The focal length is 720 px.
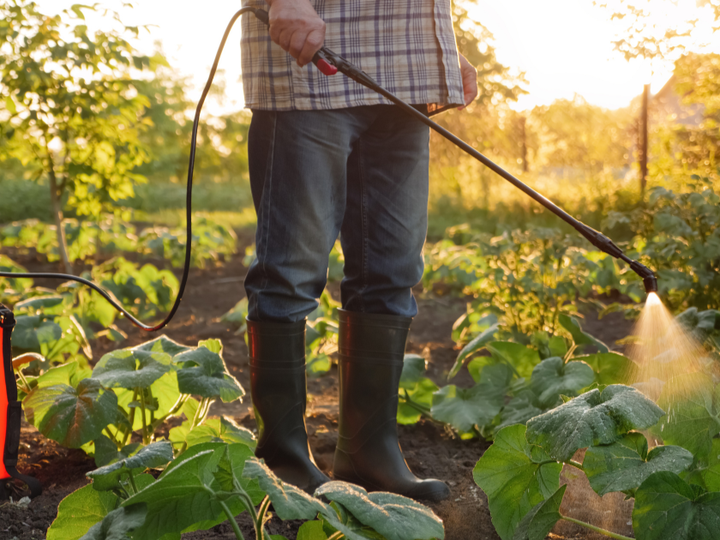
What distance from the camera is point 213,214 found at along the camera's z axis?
10307 mm

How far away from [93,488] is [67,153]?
3.75m

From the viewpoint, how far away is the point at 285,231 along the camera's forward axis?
61.5 inches

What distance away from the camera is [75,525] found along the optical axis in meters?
1.09

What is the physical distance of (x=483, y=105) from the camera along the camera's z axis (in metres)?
10.1

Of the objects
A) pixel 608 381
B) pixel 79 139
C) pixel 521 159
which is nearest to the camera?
pixel 608 381

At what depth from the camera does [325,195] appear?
5.20ft

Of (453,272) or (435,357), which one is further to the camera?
(453,272)

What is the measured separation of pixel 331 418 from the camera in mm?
2271

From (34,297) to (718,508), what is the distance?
91.0 inches

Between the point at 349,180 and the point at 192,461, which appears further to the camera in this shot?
the point at 349,180

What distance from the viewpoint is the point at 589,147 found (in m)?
27.3

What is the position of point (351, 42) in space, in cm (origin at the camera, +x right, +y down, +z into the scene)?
(-2, -51, 162)

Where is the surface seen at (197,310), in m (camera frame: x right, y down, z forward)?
(-0.99, 0.25, 4.32)

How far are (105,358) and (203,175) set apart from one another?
3019cm

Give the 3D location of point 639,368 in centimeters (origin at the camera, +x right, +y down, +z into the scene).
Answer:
(77, 27, 203)

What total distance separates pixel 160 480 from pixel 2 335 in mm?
810

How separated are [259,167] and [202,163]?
30.6 metres

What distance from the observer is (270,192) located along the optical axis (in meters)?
1.58

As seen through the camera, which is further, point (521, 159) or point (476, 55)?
point (521, 159)

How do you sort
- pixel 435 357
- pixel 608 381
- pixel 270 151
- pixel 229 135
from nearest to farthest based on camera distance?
1. pixel 270 151
2. pixel 608 381
3. pixel 435 357
4. pixel 229 135

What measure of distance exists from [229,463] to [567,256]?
89.1 inches

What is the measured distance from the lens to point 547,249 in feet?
9.48
